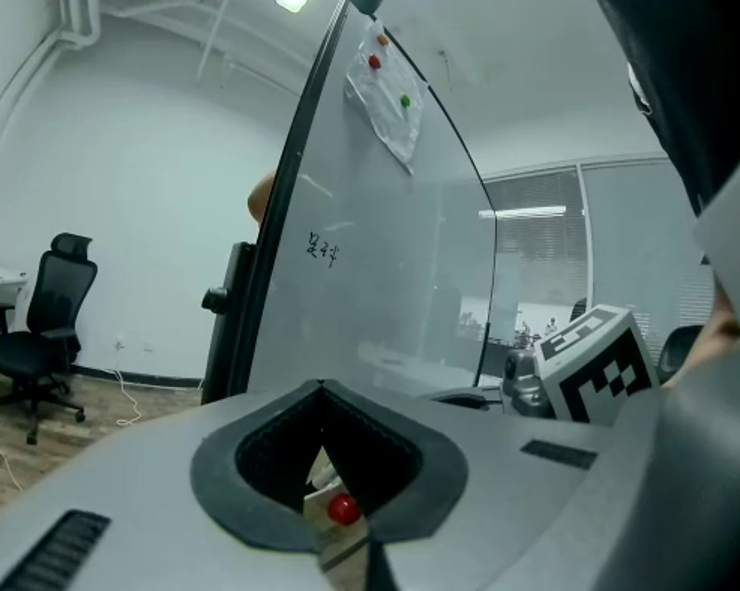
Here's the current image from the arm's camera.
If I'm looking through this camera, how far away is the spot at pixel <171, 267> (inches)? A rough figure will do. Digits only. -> 56
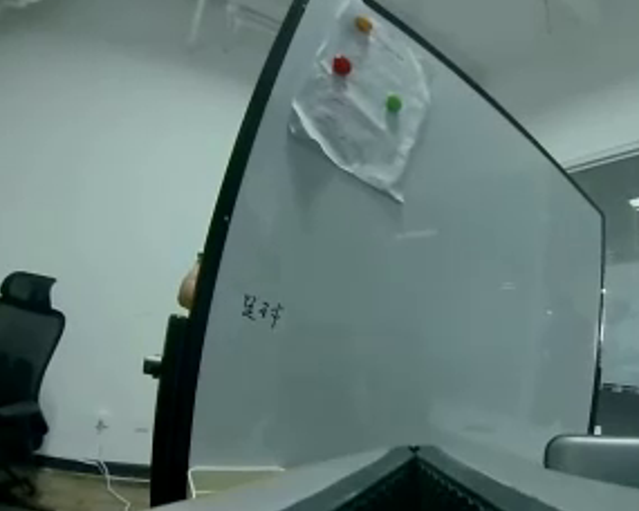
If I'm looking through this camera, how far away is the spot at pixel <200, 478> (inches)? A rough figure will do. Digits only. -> 13
